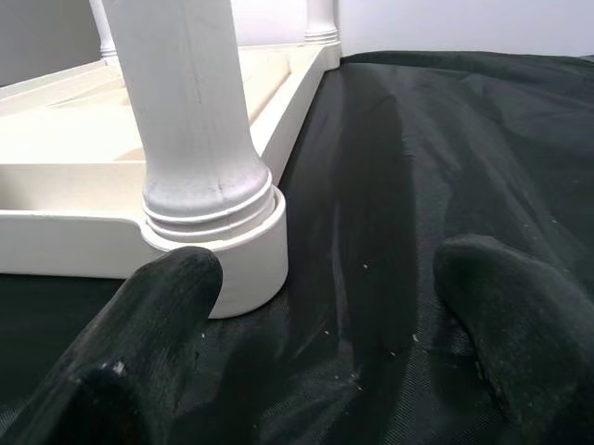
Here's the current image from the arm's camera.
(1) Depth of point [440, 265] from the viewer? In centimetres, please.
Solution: 9.7 centimetres.
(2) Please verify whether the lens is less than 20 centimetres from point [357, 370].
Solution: Yes.
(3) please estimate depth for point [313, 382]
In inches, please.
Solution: 4.2 inches.
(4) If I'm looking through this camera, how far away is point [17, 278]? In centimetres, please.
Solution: 15.7 centimetres.
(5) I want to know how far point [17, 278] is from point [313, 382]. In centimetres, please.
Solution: 13.4 centimetres.
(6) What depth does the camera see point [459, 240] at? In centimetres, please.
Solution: 9.4 centimetres.
